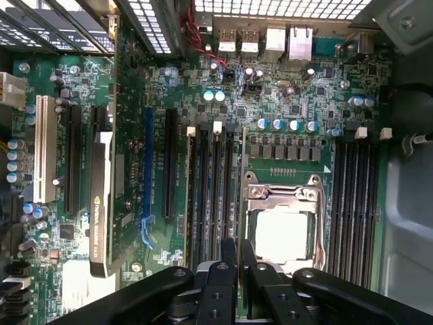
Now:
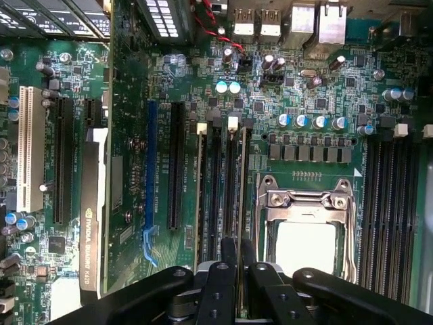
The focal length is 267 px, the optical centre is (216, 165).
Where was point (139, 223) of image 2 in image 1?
[137, 211]
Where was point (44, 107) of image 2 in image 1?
[56, 113]
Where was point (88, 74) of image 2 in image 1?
[94, 84]
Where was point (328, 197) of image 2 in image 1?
[301, 190]
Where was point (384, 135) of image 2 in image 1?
[349, 136]
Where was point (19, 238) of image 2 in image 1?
[34, 226]
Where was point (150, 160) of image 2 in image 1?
[147, 158]
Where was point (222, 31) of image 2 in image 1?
[209, 48]
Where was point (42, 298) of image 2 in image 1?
[54, 277]
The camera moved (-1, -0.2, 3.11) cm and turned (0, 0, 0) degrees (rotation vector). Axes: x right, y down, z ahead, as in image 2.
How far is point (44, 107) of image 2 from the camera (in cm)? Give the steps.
Same point in image 1: (56, 113)
Lens distortion: small
Corrected for the turn = (56, 113) rotated by (0, 0, 0) degrees = (56, 113)
Shift in x = 56 - 44 = 12 px
Pixels from centre = 56 - 216 = -160 px
Depth = (focal length * move right - pixels from centre * move ahead) / shift = (267 * (-1) - (-160) * 3.11) / 12 = (-267 - (-497.6)) / 12 = 230.6 / 12 = 19.2 cm
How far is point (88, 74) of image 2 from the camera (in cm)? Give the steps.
Same point in image 1: (94, 84)
Lens distortion: small
Corrected for the turn = (94, 84) rotated by (0, 0, 0) degrees = (94, 84)
Shift in y = 84 - 74 = 10 px
Pixels from centre = 84 - 165 = -81 px
Depth = (focal length * move down - pixels from centre * move ahead) / shift = (267 * (-0.2) - (-81) * 3.11) / 10 = (-53.4 - (-251.91)) / 10 = 198.51 / 10 = 19.9 cm
